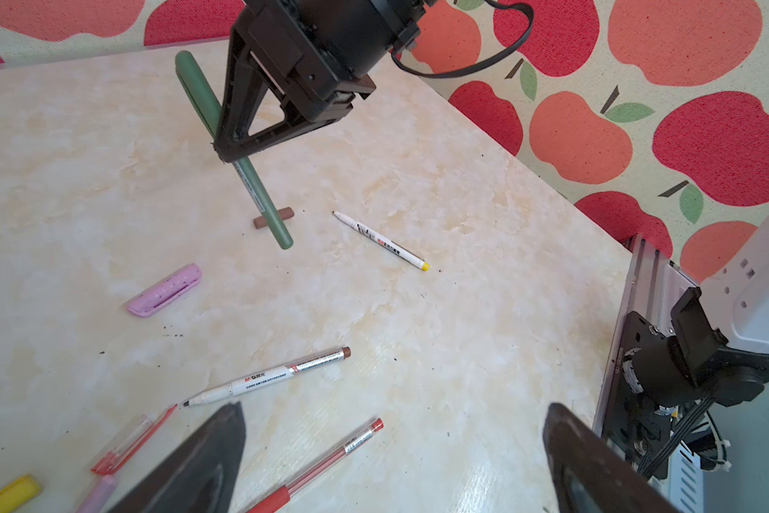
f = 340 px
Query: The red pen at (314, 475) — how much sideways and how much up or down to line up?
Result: Left by 0.056 meters; down by 0.184 meters
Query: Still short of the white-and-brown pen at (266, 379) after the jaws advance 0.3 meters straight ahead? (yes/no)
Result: No
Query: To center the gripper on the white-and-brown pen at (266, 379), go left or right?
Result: Left
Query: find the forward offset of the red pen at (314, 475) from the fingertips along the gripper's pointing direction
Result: 0.089 meters
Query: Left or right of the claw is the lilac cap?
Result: Left
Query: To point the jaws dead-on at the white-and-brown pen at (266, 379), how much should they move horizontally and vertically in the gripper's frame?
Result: Left by 0.101 meters; down by 0.144 meters
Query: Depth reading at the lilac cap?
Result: 0.289 meters
